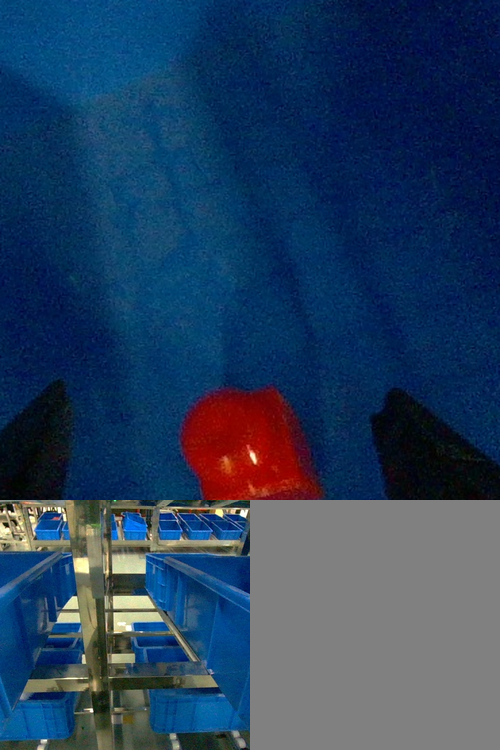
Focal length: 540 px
How much do the fingers need to go left or right to get in line with the bright red plastic brick at (248, 450)? I need it in centimeters. Leave out the unit. Count right as positive.

1.2

Which direction along the image's vertical axis must the gripper shift to point at the bright red plastic brick at (248, 450)?

down

Tell me the distance between the camera and the bright red plastic brick at (248, 450). I need it in centimeters. Leave out the unit.

15.6

